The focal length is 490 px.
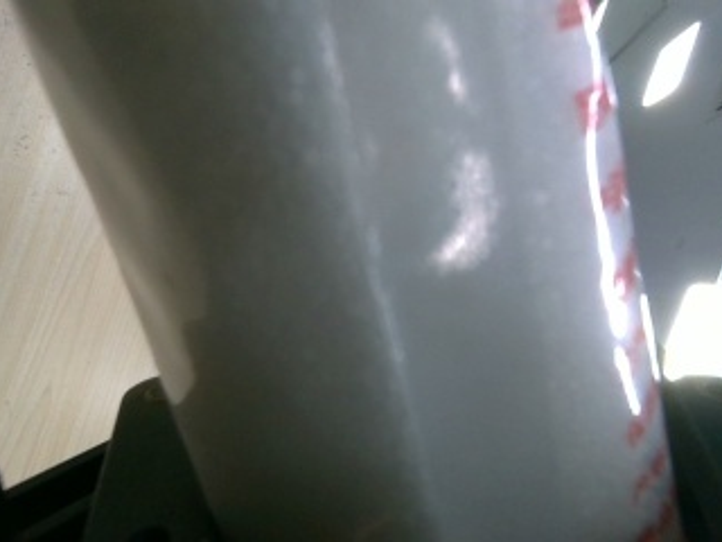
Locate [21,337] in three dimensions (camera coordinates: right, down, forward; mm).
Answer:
(-167, 33, 240)

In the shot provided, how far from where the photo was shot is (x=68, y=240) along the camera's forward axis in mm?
249

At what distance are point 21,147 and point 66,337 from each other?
0.123 meters

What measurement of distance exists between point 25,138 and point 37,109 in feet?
0.042

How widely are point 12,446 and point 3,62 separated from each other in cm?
20.1

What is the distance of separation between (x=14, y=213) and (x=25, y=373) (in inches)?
3.73

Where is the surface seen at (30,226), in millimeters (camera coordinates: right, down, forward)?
(-148, -20, 219)

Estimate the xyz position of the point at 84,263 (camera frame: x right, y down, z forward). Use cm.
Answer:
(-15.1, -0.4, 26.8)

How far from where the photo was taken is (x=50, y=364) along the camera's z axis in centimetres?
27.2

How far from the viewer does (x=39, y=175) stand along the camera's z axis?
21.3cm

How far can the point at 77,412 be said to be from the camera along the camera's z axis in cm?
32.1

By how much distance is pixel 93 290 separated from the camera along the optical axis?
28.8 centimetres

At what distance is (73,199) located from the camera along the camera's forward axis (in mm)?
241

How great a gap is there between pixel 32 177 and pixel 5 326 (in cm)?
7.2

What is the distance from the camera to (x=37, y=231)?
0.225 metres

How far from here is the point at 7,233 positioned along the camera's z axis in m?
0.208

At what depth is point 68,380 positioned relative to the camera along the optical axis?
29.7 cm
